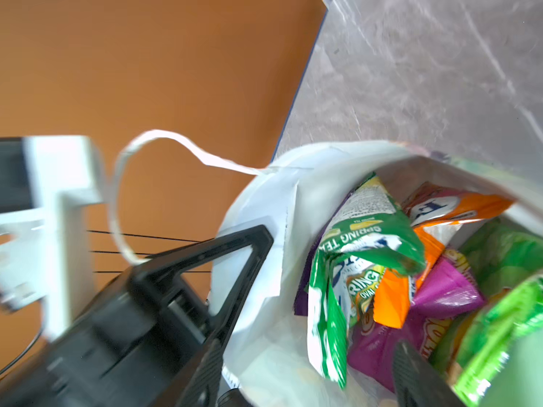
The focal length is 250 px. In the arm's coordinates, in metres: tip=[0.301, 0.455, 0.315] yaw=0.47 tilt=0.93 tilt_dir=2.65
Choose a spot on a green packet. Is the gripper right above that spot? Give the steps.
Green packet: at (369, 242)
Going straight down, the gripper lands at: (391, 325)
Gap right in the image ≈ 0.003 m
Gap up in the image ≈ 0.048 m
Image right, in the arm's axes = (cos(yaw), sin(yaw)) = (cos(0.47), sin(0.47)) = (0.892, 0.453)
Image up, in the arm's axes = (-sin(yaw), cos(yaw)) = (-0.453, 0.892)
Move = gap right × image right + gap up × image up = 0.003 × (0.892, 0.453) + 0.048 × (-0.453, 0.892) = (-0.019, 0.044) m
Target = tip + move = (0.301, 0.455) + (-0.019, 0.044) = (0.282, 0.499) m
Distance to move = √((-0.019)² + 0.044²) = 0.048 m
Lined up (within 0.02 m)? 0.048 ≥ 0.02, so no
